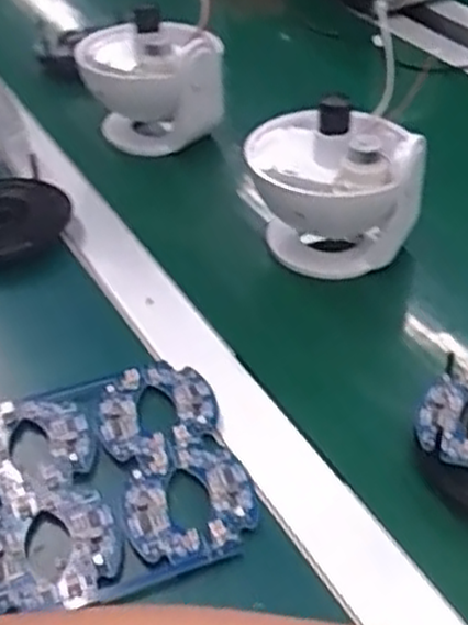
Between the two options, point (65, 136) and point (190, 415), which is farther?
point (65, 136)

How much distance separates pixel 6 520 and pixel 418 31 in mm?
767

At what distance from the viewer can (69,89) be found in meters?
0.913

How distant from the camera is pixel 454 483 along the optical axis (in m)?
0.426

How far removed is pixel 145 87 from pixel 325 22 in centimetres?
43.4

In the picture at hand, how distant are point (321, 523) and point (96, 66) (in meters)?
0.440

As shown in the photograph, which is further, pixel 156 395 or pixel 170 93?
pixel 170 93

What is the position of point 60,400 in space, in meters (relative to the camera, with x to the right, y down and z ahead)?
(-0.097, 0.049, 0.490)

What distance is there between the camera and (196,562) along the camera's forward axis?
0.410 meters

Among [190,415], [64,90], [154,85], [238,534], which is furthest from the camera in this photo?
[64,90]

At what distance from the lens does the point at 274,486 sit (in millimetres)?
734

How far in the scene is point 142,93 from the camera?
709 mm

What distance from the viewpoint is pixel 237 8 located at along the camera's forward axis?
3.241 ft

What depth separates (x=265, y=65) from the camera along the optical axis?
3.498 ft

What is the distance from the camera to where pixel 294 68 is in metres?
1.081

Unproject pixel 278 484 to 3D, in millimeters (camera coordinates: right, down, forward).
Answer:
(40, 149, 733)

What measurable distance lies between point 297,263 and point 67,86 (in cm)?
43.4

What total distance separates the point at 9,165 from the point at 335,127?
27.0 centimetres

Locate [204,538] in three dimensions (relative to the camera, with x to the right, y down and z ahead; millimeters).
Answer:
(-13, 109, 415)

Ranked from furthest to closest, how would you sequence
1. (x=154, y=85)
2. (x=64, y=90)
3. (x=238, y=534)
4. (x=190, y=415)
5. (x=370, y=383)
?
(x=64, y=90), (x=154, y=85), (x=370, y=383), (x=190, y=415), (x=238, y=534)

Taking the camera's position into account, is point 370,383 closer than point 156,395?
No

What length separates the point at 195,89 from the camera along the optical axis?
674 mm

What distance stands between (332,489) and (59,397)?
328 millimetres
